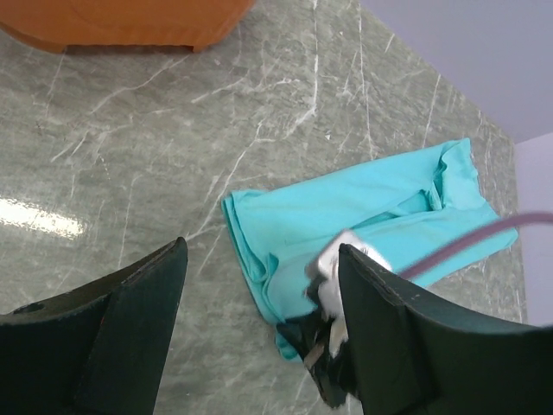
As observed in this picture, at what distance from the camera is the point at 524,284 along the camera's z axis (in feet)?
2.414

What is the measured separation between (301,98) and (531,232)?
675mm

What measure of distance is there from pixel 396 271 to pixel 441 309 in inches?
16.61

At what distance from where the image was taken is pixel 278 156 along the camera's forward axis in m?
0.418

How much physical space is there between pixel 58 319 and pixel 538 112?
3.203 ft

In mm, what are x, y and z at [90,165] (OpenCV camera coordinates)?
(-164, -39, 298)

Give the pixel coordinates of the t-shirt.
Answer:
(345, 224)

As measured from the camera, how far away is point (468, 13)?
22.39 inches

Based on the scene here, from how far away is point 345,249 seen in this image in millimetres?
140

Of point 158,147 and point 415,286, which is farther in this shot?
point 158,147

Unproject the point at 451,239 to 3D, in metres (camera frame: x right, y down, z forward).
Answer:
(0.296, 0.051, 0.565)

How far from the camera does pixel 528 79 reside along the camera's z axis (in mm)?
679

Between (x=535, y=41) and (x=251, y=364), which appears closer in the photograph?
(x=251, y=364)

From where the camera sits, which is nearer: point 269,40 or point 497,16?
point 269,40

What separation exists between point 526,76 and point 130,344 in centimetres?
85.0

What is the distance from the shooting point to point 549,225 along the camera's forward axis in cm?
75.2

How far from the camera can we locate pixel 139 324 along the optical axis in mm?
99

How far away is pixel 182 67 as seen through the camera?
0.368 metres
